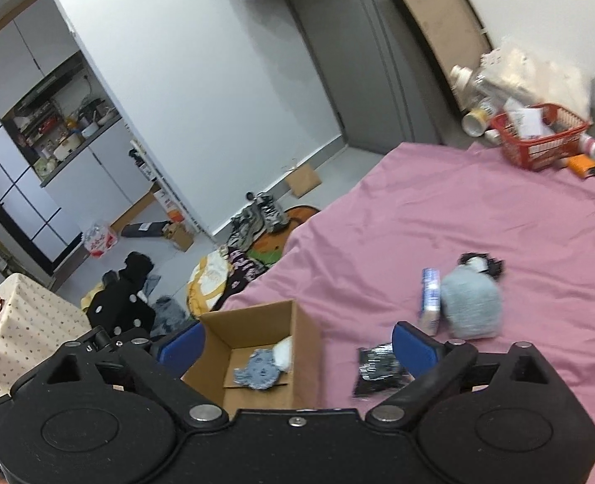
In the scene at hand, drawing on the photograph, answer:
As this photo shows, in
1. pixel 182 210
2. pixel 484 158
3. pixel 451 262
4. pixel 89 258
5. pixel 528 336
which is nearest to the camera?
pixel 528 336

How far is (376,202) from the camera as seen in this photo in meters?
0.551

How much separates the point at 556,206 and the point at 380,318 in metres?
0.346

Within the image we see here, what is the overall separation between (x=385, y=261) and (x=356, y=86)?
1149mm

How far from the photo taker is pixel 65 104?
188.2 cm

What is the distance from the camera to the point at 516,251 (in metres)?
0.360

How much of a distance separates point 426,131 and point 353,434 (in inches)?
53.00

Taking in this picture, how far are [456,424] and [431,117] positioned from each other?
29.15 inches

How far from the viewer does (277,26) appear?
3.935 ft

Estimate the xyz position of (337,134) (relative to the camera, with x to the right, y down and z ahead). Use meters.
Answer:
(0.219, -0.598, 1.648)

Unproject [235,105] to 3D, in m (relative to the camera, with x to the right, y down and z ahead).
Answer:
(-0.273, -0.610, 1.270)

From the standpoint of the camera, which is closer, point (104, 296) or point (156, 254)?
point (104, 296)

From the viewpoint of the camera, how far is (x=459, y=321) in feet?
0.966

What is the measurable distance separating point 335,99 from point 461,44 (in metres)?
0.921

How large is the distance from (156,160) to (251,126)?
0.458 metres

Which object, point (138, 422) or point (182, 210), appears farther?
point (182, 210)

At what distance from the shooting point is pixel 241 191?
57.58 inches

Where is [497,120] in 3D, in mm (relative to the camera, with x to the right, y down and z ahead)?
(410, -252, 503)

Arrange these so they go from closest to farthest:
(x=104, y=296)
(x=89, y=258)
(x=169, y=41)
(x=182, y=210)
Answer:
(x=169, y=41), (x=104, y=296), (x=182, y=210), (x=89, y=258)

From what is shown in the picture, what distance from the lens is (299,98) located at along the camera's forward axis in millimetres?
1430

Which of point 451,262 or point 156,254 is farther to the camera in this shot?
point 156,254

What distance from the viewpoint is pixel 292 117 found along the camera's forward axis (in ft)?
4.766

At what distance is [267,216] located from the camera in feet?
4.488
